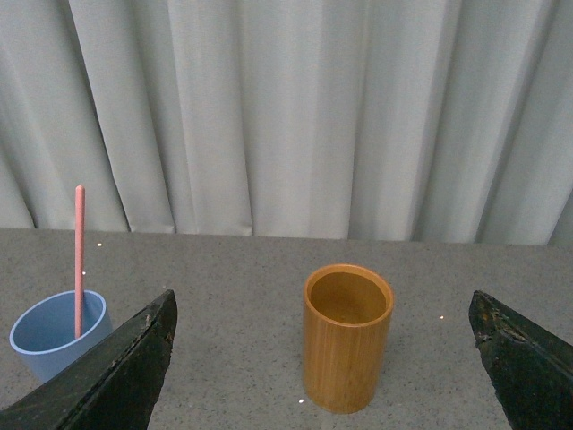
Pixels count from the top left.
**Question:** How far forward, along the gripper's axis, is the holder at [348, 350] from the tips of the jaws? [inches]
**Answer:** 5in

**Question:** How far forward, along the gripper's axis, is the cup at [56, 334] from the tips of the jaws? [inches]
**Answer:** 7in

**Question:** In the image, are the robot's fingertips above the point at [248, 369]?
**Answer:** yes

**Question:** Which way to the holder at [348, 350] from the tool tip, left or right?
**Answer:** right

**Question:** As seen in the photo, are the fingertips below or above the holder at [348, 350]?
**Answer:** above

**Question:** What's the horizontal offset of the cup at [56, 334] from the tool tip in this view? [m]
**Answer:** 0.24m to the left

